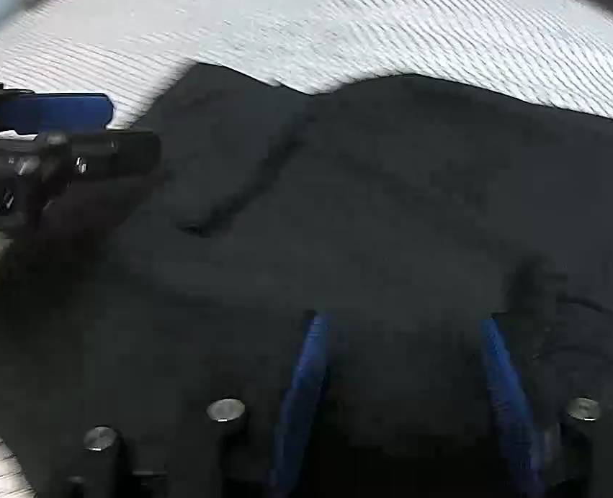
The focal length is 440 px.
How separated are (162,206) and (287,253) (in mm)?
65

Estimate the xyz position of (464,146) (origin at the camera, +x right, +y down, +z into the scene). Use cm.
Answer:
(7.0, -4.6, 18.4)

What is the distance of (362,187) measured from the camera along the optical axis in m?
0.178

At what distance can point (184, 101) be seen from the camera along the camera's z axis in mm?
235

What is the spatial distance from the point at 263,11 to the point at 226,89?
23.0cm

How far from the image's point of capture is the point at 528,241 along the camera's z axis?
0.153m

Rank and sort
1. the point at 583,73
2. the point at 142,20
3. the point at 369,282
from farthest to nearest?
the point at 142,20, the point at 583,73, the point at 369,282

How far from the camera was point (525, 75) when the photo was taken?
283 millimetres

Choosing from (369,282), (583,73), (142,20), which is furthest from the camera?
(142,20)

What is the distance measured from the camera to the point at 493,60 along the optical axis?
0.299m

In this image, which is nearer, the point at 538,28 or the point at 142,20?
the point at 538,28

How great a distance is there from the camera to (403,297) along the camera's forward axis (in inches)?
5.82

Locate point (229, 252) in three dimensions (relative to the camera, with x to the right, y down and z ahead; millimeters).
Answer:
(-30, 2, 170)

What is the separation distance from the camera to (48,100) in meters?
0.164

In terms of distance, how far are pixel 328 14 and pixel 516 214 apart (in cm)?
31.0

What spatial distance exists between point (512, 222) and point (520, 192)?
0.058 ft

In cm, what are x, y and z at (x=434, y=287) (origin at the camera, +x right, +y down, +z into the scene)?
(4.4, 1.4, 14.8)

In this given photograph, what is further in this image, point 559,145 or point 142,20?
point 142,20

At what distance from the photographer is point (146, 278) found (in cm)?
16.7

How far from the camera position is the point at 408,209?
169 millimetres

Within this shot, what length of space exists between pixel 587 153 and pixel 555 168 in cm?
2.5

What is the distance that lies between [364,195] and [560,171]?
0.090 metres

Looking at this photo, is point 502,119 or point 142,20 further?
point 142,20
